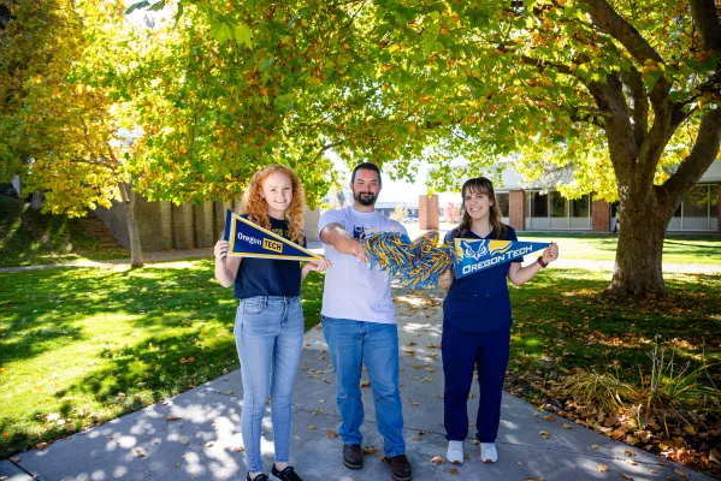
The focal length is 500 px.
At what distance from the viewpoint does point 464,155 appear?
15.8m

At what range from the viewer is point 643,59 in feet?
22.7

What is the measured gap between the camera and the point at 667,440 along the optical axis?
13.2 feet

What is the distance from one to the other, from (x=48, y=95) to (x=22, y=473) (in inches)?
539

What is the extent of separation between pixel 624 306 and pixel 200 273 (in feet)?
39.0

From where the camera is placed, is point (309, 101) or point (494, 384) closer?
point (494, 384)

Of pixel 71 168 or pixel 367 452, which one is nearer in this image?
pixel 367 452

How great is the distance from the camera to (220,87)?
21.9ft

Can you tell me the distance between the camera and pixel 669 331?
773 centimetres

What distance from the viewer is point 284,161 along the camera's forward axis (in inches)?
370

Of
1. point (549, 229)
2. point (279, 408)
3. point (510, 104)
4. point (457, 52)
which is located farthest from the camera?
point (549, 229)

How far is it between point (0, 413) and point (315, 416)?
2985 millimetres

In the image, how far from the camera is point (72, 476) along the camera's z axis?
3.56 meters

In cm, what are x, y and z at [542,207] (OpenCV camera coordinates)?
(1457, -265, 4011)

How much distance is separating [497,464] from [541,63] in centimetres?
676

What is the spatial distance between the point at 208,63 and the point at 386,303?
17.9ft

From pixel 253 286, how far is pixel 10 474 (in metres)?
2.29

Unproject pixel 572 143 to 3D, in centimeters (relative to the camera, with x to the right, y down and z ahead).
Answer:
(532, -243, 1255)

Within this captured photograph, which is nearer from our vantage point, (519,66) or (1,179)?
(519,66)

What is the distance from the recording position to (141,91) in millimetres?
10119

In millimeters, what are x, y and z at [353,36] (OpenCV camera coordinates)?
(-94, -2659, 6516)

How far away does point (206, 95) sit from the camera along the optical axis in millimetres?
6947

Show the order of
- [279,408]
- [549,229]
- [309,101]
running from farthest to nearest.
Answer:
[549,229], [309,101], [279,408]
